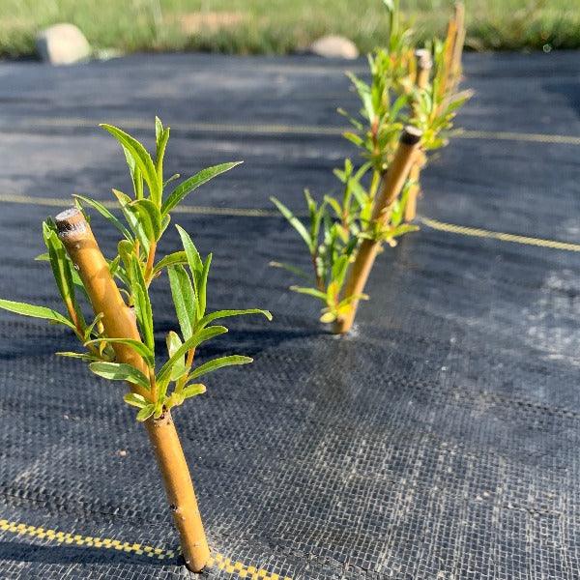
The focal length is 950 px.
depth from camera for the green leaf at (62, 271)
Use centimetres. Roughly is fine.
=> 45
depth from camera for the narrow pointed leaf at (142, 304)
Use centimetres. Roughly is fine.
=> 45
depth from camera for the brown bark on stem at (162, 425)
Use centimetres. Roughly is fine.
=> 48
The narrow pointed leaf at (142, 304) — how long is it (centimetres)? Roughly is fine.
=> 5
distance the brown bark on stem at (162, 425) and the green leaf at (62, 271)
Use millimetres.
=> 93
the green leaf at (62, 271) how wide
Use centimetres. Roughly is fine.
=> 1
